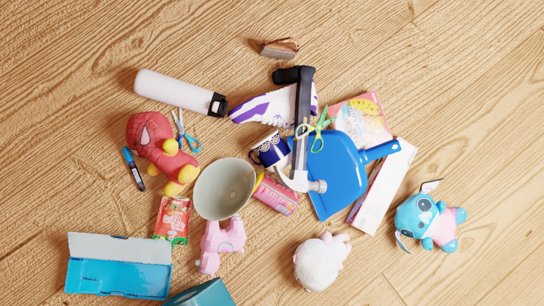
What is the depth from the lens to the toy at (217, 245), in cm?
98.3
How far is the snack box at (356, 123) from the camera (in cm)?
105.3
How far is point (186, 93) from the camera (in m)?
0.930
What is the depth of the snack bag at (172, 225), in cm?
98.5
